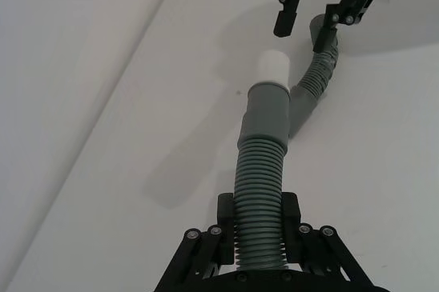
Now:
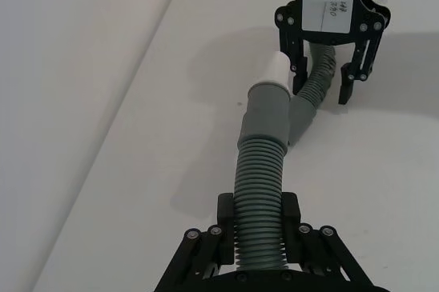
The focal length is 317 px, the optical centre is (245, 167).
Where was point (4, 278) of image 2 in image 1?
out of view
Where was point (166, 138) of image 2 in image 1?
[162, 124]
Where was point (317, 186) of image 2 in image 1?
[315, 177]
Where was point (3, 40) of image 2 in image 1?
out of view
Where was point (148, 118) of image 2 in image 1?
[144, 104]
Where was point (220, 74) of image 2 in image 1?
[220, 63]
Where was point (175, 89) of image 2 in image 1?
[172, 76]
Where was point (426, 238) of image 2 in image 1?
[424, 231]
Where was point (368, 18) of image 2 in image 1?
moved
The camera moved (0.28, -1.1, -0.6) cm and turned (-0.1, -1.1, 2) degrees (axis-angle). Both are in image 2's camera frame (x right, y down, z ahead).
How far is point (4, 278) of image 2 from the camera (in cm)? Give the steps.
In image 1: out of view, so can't triangulate
Depth ≈ 29.7 cm
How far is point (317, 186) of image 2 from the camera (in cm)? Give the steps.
In image 1: (315, 177)
Lens distortion: small
Corrected for the turn = (315, 177) rotated by (0.1, 1.1, -2) degrees = (322, 174)
Disparity in y = 174 - 186 = -12 px
Pixels from centre = 174 - 167 = 7 px
Depth = (focal length · move down - pixels from centre · move ahead) / disparity = (317 · (-1.1) - 7 · (-0.6)) / (-12) = (-348.7 - (-4.2)) / (-12) = -344.5 / (-12) = 28.7 cm
